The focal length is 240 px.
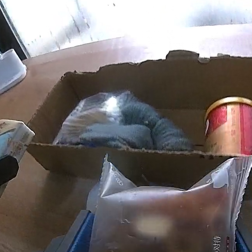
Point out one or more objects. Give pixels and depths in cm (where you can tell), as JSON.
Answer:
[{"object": "red can", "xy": [236, 129], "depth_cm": 16.9}, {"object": "cardboard box", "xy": [162, 168], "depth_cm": 18.4}, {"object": "clear snack packet", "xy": [170, 230]}]

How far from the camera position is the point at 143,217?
10.0cm

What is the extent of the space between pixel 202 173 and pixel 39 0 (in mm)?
701

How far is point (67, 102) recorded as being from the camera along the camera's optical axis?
1.069 ft

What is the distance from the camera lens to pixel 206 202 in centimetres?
9.3

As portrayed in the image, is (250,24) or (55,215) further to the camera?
(250,24)

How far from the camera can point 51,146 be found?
223 mm

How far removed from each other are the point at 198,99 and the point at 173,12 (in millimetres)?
379

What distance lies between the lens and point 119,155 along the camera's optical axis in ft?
0.63

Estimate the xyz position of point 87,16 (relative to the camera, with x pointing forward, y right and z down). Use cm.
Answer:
(62.6, -11.6, -31.0)

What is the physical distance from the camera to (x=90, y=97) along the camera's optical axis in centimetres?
28.4

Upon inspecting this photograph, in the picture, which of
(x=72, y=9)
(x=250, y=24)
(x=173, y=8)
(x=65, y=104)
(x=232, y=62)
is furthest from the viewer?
(x=72, y=9)

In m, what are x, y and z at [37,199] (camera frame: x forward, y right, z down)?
(0.272, -0.110, 0.086)

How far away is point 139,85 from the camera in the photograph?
289mm

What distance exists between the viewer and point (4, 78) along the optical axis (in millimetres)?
593

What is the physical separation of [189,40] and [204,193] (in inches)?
16.22

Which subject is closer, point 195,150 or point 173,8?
point 195,150

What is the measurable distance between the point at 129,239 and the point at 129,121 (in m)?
0.15
